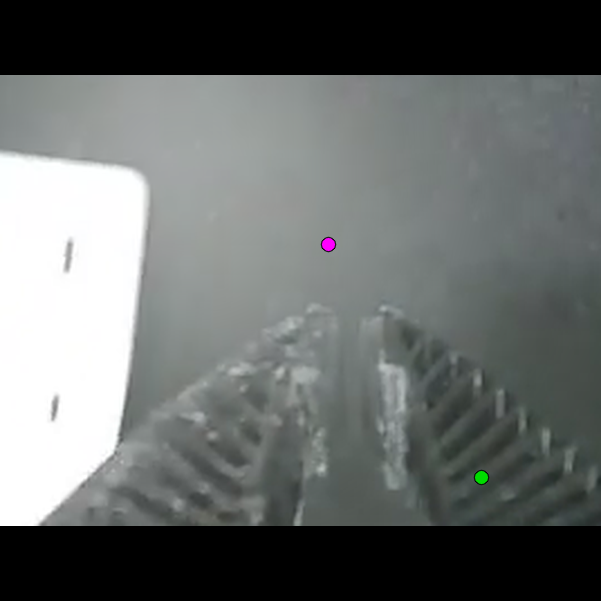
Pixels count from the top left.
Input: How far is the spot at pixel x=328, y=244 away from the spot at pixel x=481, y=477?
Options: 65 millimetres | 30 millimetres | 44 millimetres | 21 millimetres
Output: 65 millimetres
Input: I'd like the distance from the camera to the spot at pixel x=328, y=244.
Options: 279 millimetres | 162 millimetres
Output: 162 millimetres
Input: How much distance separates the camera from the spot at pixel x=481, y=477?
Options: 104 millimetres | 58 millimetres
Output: 104 millimetres
